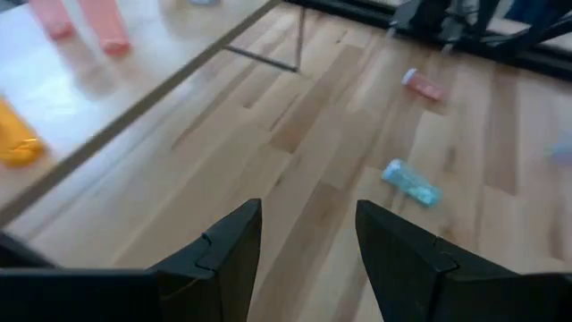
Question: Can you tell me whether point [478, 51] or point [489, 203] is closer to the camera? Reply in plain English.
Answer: Point [489, 203] is closer to the camera.

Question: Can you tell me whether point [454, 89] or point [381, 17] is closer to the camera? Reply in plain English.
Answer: Point [454, 89] is closer to the camera.

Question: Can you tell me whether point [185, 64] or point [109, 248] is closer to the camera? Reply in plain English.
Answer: Point [185, 64] is closer to the camera.

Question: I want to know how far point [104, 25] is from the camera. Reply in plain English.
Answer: The depth is 9 inches.

